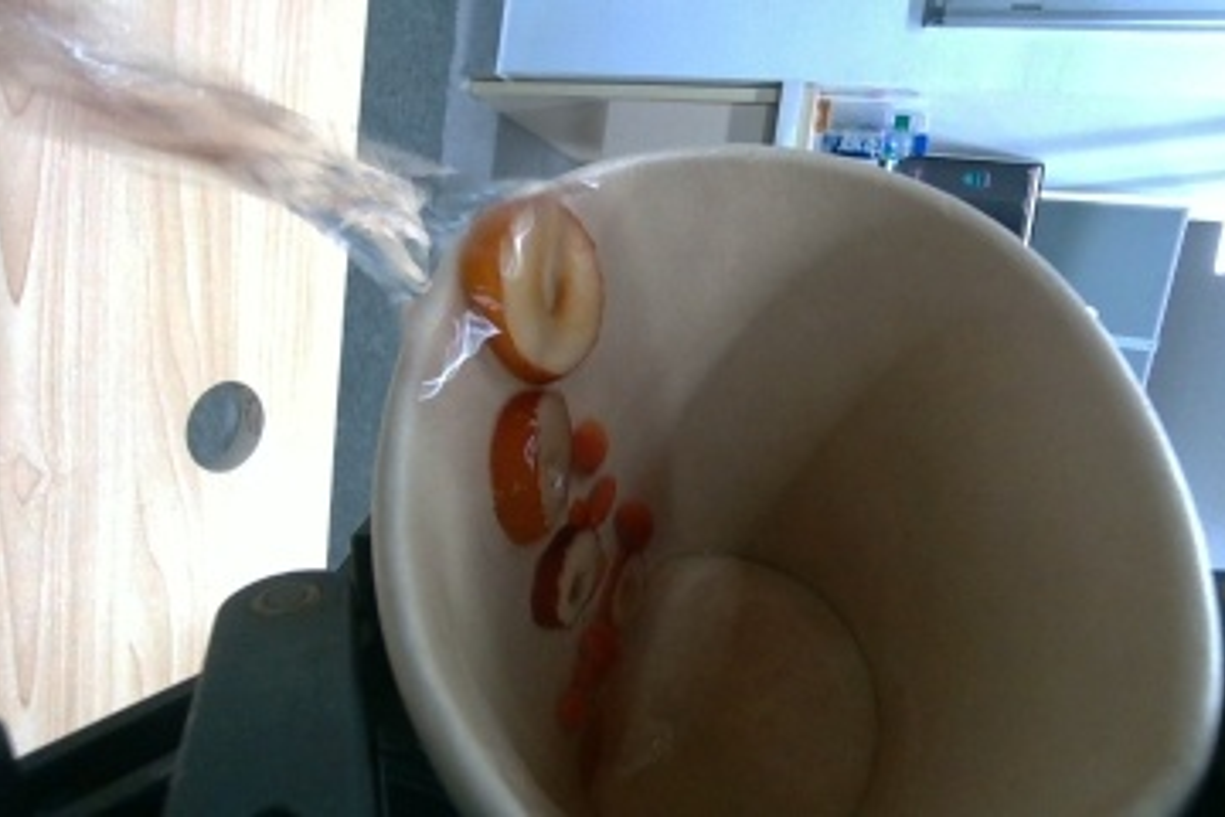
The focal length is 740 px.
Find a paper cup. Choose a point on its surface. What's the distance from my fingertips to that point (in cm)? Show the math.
Where the fingertips would meet: pixel (719, 451), depth ≈ 11.2 cm
Paper cup: pixel (961, 478), depth ≈ 9.4 cm
Forward = object depth - fingertip depth = 9.4 - 11.2 = -1.8 cm
Right of the fingertips ≈ 2.9 cm
Down from the fingertips ≈ 0.2 cm
Total distance = √(forward² + right² + down²) = √((-1.8)² + 2.9² + 0.2²) = 3.4 cm
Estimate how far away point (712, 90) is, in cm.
141.8
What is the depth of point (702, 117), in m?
1.44
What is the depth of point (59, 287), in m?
0.31
